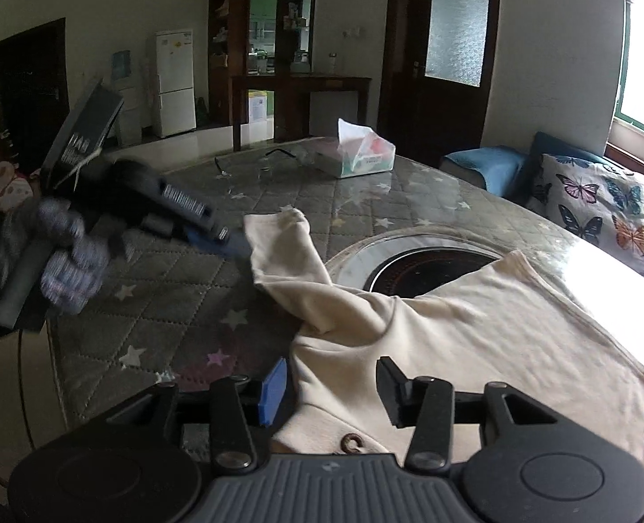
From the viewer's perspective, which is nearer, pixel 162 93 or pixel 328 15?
pixel 328 15

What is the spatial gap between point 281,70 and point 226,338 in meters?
3.23

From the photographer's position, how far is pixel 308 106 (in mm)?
2851

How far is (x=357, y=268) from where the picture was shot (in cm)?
35.3

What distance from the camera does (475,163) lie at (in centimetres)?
121.7

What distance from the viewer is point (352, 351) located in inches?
9.18

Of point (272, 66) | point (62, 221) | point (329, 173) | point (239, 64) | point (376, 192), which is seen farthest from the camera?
point (239, 64)

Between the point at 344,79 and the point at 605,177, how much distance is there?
184.7cm

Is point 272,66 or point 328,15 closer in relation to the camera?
point 328,15

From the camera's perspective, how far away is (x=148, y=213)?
228mm

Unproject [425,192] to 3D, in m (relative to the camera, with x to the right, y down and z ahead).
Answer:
(0.178, -0.121, 0.543)

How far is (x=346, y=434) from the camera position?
17.6 cm

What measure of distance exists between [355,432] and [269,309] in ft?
0.47

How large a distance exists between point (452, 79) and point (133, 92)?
12.180ft

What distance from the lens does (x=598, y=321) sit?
283 millimetres

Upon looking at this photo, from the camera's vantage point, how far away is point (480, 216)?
0.48 meters

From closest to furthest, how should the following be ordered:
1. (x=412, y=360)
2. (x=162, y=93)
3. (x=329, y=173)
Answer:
(x=412, y=360) < (x=329, y=173) < (x=162, y=93)

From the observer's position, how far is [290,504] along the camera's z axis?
43mm

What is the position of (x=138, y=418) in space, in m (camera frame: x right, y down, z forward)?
(-0.049, 0.040, 0.070)

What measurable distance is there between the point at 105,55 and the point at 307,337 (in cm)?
463.6

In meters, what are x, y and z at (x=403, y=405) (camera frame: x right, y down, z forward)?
(0.024, 0.043, 0.090)

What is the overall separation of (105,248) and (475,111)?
229.8 cm

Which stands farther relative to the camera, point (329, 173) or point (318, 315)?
point (329, 173)
